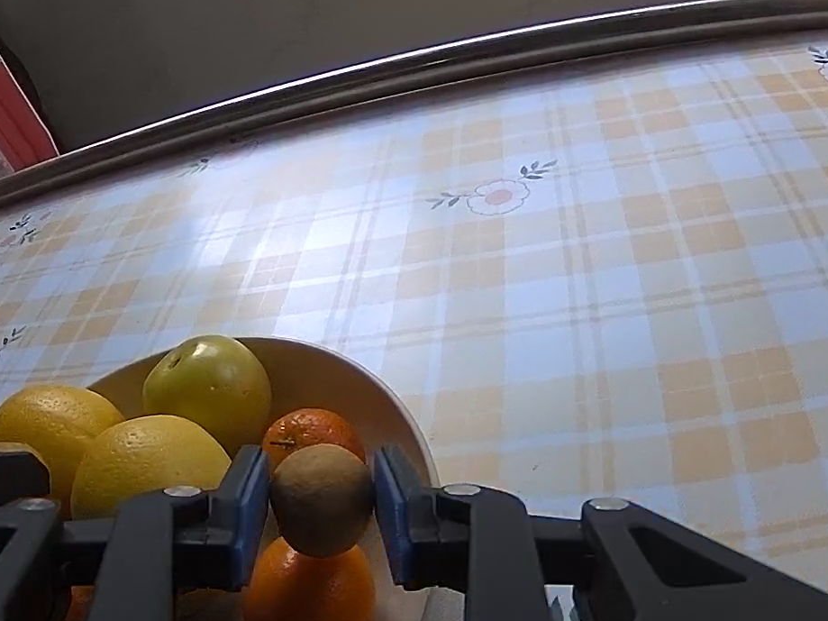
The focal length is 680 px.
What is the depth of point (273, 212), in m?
0.393
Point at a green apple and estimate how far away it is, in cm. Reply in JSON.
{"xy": [213, 382], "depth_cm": 22.7}
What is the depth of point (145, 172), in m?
0.526
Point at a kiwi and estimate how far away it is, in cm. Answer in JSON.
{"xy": [323, 496], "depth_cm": 12.4}
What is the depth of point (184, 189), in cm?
46.6
